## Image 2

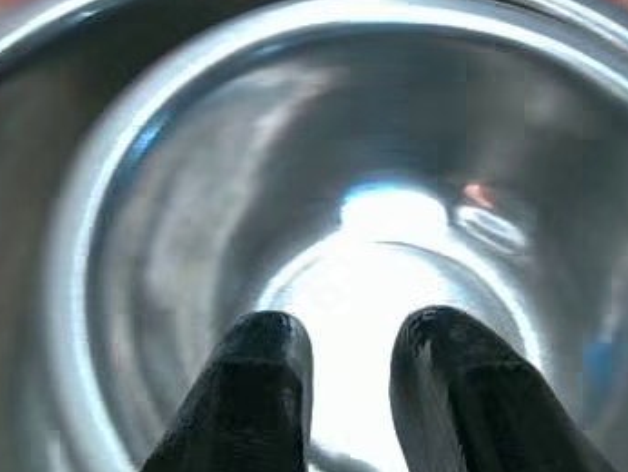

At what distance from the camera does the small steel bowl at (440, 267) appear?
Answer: 6.3 in
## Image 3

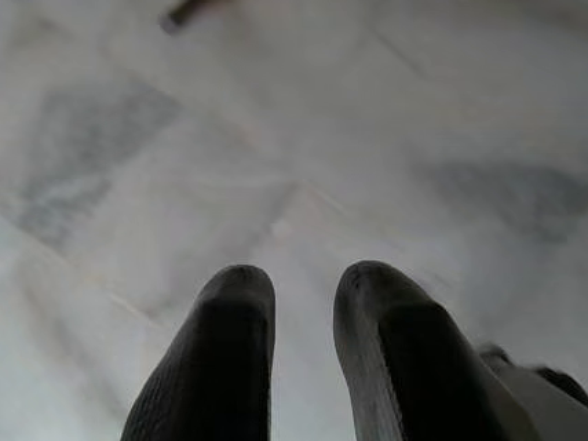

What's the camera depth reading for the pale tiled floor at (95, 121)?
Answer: 29.5 in
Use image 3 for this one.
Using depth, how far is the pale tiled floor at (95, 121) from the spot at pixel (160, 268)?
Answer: 8.8 in
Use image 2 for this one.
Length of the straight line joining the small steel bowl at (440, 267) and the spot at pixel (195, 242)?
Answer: 2.1 in
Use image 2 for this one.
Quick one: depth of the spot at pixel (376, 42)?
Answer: 5.4 in
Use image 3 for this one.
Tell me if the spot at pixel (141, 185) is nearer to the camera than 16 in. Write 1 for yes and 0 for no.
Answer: 0
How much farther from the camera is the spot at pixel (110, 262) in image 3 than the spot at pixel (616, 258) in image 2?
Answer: 22.2 in
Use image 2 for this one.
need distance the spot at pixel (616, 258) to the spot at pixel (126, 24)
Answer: 4.0 in
